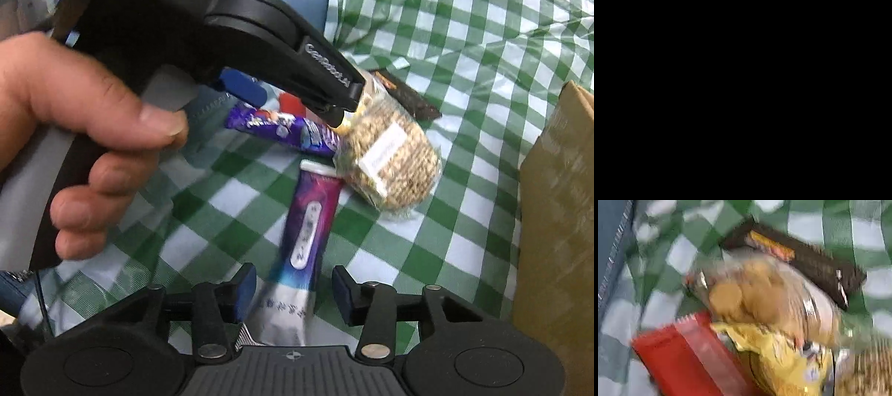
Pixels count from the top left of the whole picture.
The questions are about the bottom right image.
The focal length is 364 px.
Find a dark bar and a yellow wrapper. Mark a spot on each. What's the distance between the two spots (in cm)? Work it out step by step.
Dark bar: at (803, 261), depth ≈ 28.9 cm
Yellow wrapper: at (788, 366), depth ≈ 16.9 cm
Difference in the image plane ≈ 7.4 cm
Depth difference = 28.9 - 16.9 = 12.0 cm
Distance = √(difference in the image plane² + depth difference²) = √(7.4² + 12.0²) = 14.1 cm
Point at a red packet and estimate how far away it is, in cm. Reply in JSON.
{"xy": [698, 373], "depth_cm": 20.9}
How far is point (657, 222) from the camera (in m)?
0.322
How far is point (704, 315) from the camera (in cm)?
24.3
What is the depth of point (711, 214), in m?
0.304
